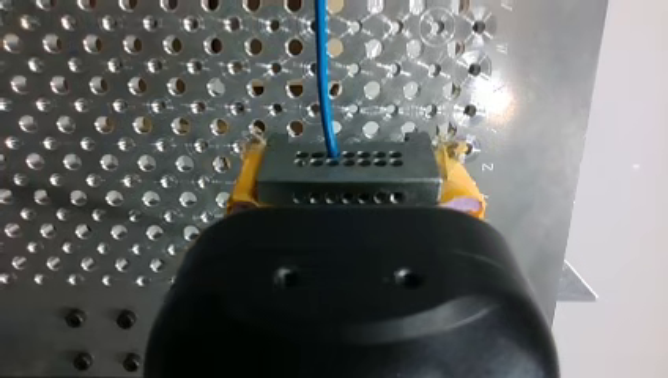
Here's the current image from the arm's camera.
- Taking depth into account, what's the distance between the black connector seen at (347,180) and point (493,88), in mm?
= 157
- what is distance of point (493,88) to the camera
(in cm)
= 24.1
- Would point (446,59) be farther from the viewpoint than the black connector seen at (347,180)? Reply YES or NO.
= YES.
